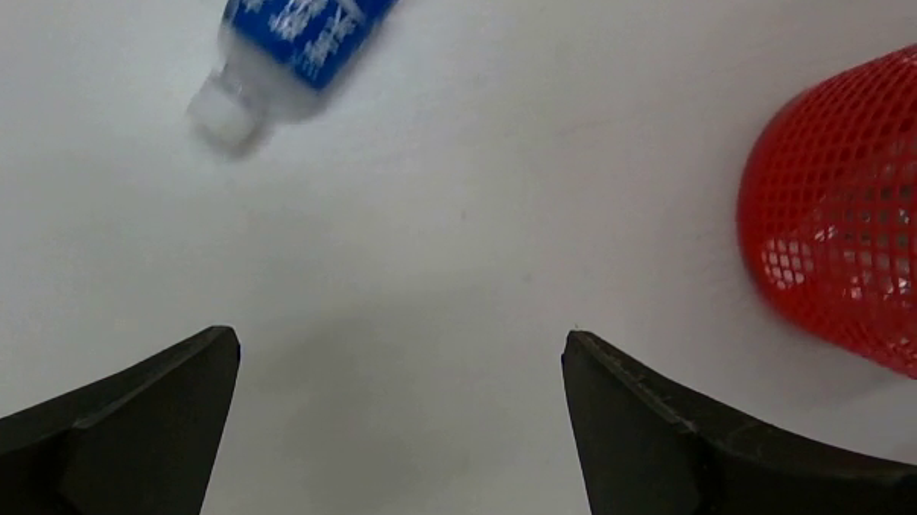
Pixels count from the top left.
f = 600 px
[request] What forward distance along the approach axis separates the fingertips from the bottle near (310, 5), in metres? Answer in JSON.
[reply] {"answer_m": 0.177}
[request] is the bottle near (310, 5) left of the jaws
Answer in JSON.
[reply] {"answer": true}
